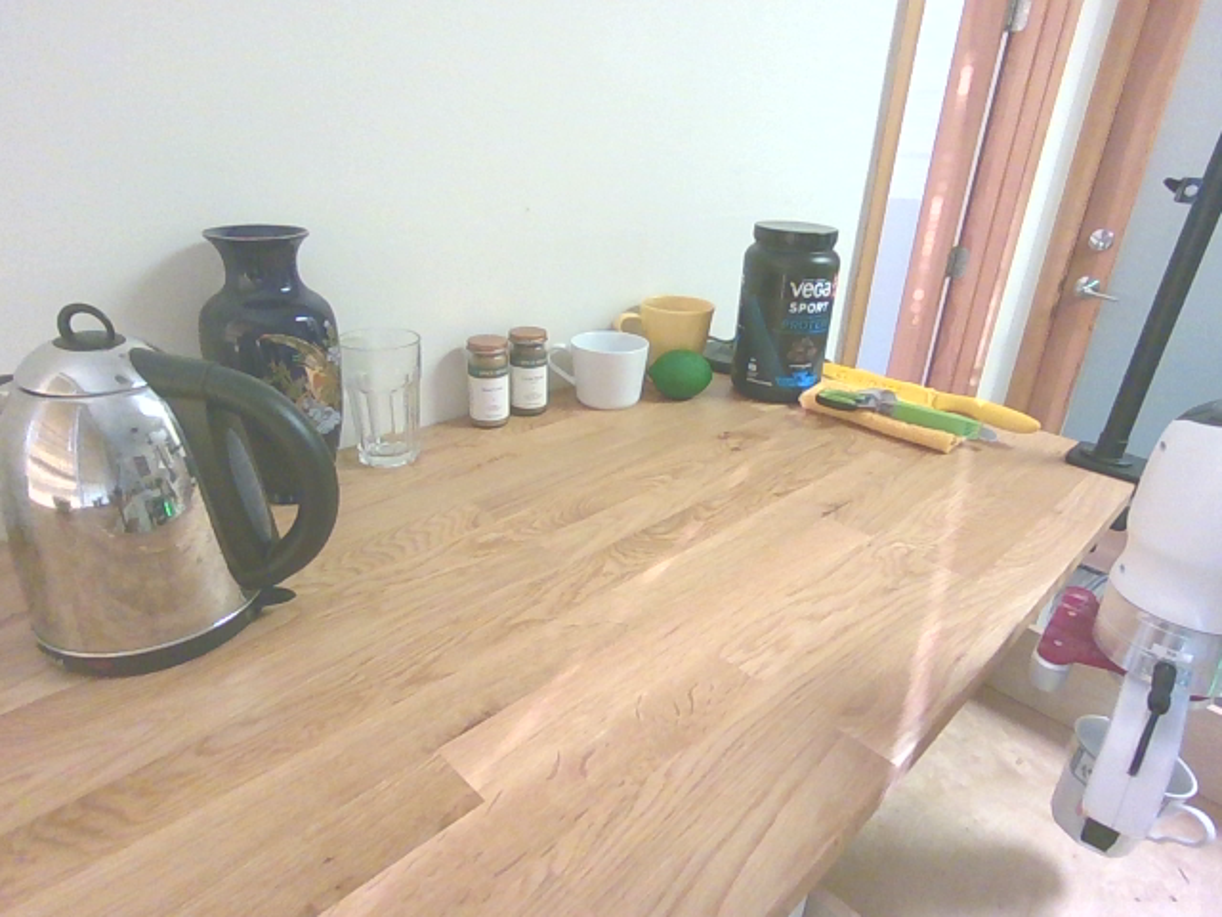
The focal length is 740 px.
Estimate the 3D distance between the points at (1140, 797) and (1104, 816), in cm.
2.7
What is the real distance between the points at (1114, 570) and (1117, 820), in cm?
15.3
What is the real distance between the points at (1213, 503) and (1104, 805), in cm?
19.2
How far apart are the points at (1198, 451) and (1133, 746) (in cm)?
17.5
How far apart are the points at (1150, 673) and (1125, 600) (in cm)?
4.5
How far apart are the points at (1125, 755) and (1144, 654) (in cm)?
6.6
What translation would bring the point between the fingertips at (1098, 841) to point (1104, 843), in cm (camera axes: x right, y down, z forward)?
-0.3, -0.5, -1.2
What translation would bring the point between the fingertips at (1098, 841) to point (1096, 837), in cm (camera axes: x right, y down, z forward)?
-0.8, -0.8, -1.0
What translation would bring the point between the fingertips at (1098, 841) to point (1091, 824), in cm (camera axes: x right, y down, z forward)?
-1.4, -1.9, -1.2
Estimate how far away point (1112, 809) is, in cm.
44.3
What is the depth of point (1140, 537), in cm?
45.3
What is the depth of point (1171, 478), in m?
0.431
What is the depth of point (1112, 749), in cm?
43.8
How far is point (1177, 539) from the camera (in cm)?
43.0
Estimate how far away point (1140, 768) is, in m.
0.424
